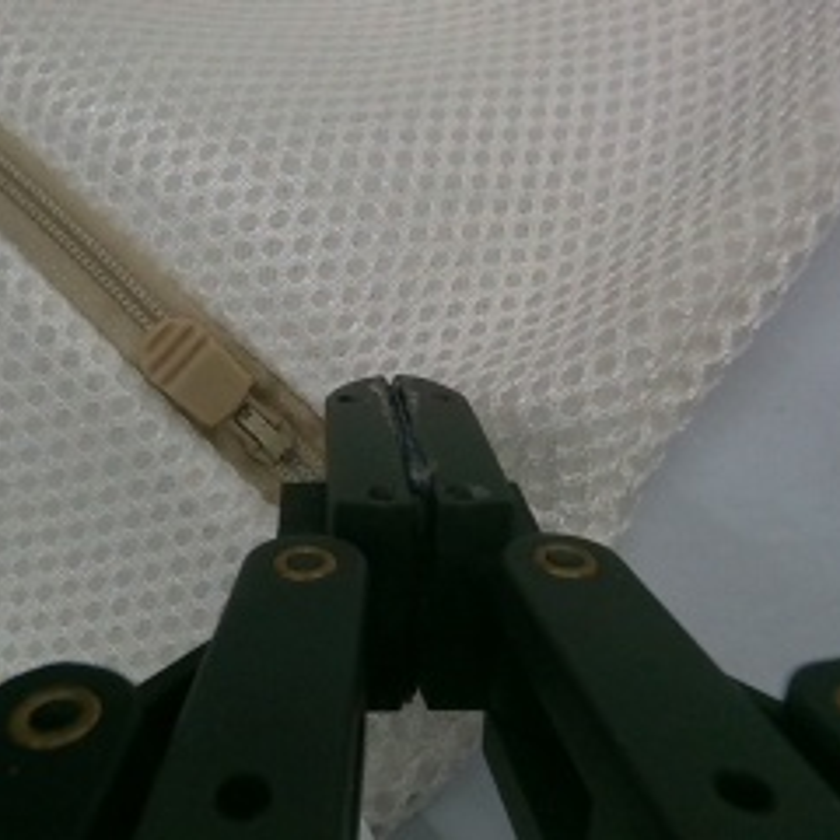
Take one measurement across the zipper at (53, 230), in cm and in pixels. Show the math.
Real size: about 1.1 cm
Edge pixels: (28, 256), (83, 201)
Size in the image = sqrt((83 - 28)^2 + (256 - 201)^2) = 78 px
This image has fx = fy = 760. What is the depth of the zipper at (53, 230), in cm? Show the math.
Depth = focal length * real size / size in the image = 760 * 1.1 / 78 = 10.7 cm
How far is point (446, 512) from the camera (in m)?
0.074
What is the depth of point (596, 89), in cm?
11.3
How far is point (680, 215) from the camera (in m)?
0.100
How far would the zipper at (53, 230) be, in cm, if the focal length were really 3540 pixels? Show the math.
Depth = focal length * real size / size in the image = 3540 * 1.1 / 78 = 49.9 cm
